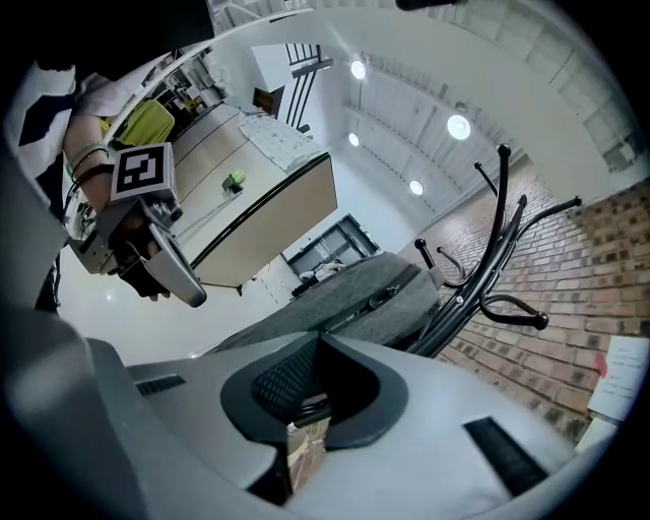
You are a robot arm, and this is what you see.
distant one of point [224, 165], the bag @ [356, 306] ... point [224, 165]
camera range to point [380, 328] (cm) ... 12
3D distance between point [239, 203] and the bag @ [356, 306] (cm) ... 135
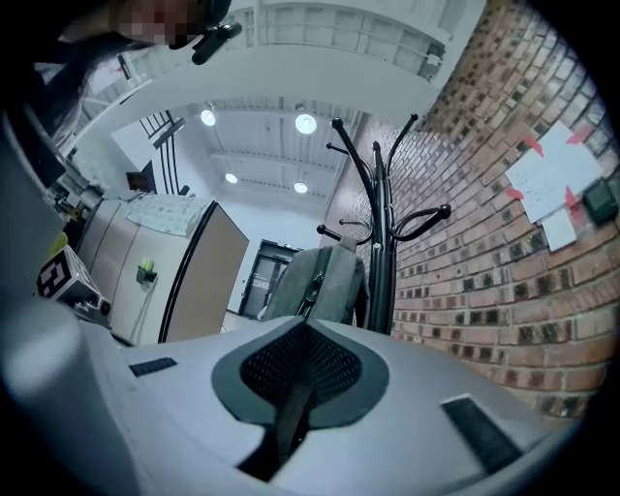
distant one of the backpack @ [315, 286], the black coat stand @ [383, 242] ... black coat stand
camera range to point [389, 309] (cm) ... 22
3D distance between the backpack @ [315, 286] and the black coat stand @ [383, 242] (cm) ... 18
